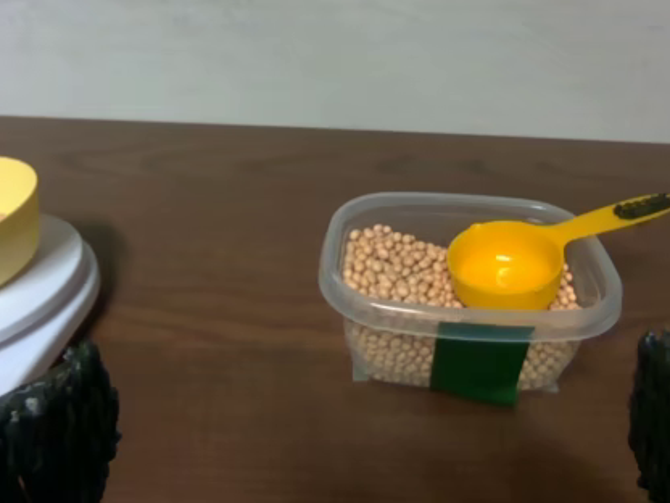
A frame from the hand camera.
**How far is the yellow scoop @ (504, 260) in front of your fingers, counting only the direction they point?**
0.187 metres

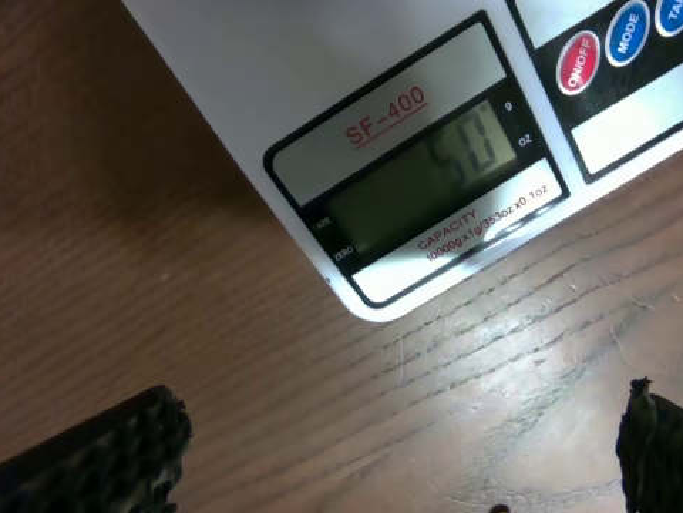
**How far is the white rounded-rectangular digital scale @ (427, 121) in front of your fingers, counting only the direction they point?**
0.055 metres

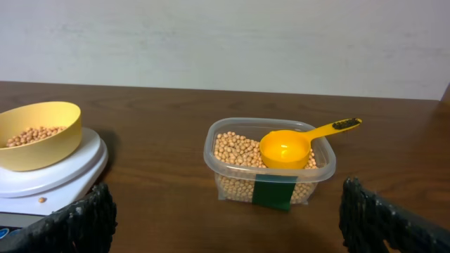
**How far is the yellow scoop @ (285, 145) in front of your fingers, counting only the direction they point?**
0.189 metres

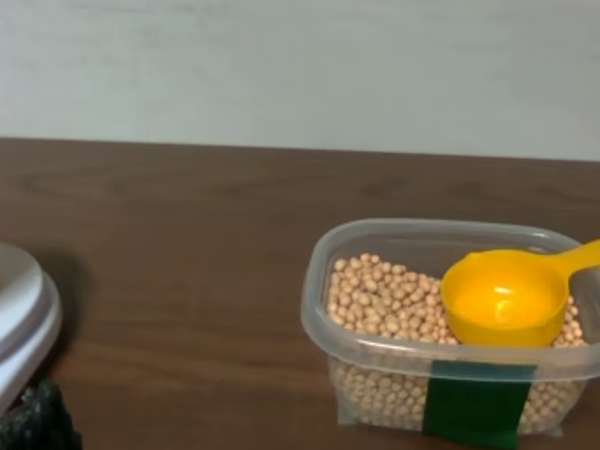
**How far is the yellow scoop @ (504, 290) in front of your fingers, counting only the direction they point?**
0.187 metres

